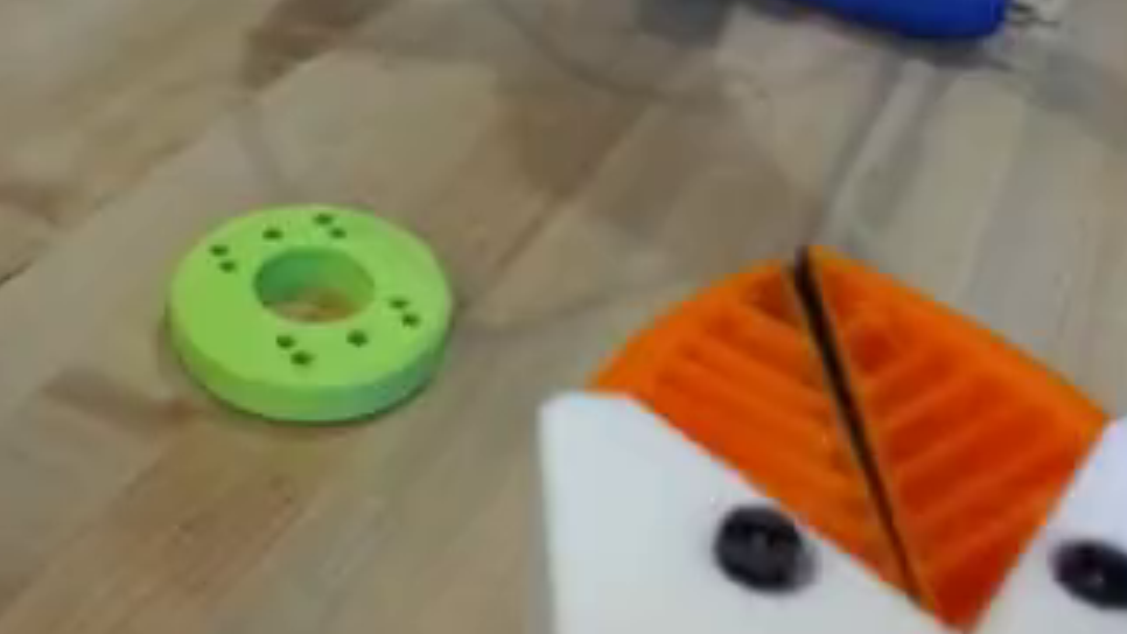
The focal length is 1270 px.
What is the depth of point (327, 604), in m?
0.33
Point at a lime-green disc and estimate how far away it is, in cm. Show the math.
Position in the image: (313, 302)
Opposite edges: (169, 315), (449, 315)
Size in pixels = 449 − 169 = 280 px
Physical size ≈ 8.6 cm
Distance from the camera = focal length × physical size / size in pixels = 1270 × 8.6 / 280 = 39.0 cm
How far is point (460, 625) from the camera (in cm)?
33.3
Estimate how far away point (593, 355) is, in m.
0.42
